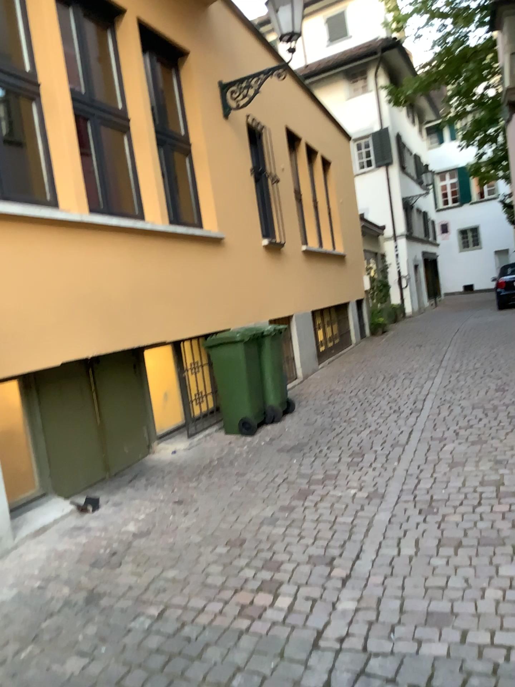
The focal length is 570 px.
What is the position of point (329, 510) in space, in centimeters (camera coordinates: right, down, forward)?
(45, 106, 348)

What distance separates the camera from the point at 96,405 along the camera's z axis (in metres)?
4.73

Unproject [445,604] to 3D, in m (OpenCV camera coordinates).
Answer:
(0.78, 1.10, 2.34)

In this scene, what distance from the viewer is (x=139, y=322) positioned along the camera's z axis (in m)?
4.89

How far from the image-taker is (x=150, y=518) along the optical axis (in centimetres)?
365

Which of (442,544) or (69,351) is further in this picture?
(69,351)

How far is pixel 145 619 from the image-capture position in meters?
2.48

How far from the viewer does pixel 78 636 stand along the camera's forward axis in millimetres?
2398

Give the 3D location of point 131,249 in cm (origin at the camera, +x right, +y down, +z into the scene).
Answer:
(-107, -74, 488)

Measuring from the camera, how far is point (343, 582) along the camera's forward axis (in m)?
2.63

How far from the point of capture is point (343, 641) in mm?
2211

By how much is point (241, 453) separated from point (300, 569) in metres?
2.09

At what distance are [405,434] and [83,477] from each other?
2.66 metres

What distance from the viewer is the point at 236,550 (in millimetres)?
3072

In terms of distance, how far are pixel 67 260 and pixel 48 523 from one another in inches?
71.7

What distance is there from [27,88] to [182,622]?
3780 mm

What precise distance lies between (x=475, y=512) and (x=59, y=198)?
361 centimetres

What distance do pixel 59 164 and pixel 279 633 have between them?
3.66 m

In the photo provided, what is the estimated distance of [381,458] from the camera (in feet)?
14.1
